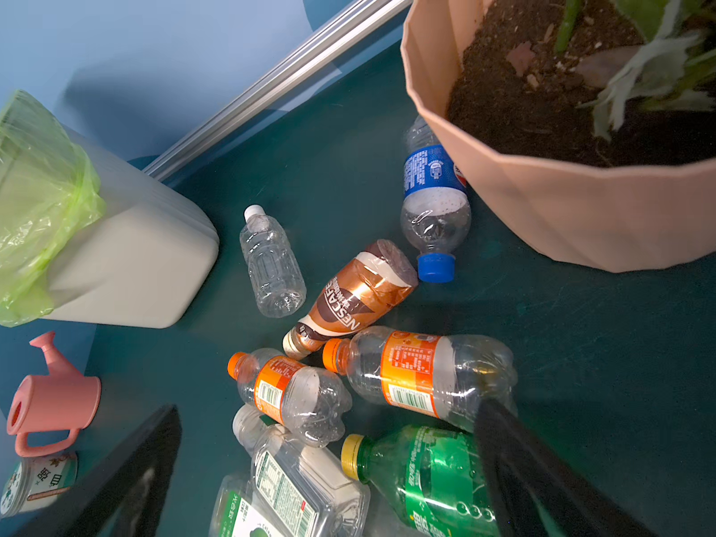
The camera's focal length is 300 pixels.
To crop the white cap seen at [253, 209] out of this picture while leaving the green bottle seen at [420, 465] in, which edge, right or left, should the crop come from? Format: JSON
=> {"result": "left"}
Is it accurate to tell a viewer of this photo that the green bottle seen at [420, 465] sits on the right side of the white cap seen at [253, 209]? Format: JSON
=> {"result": "yes"}
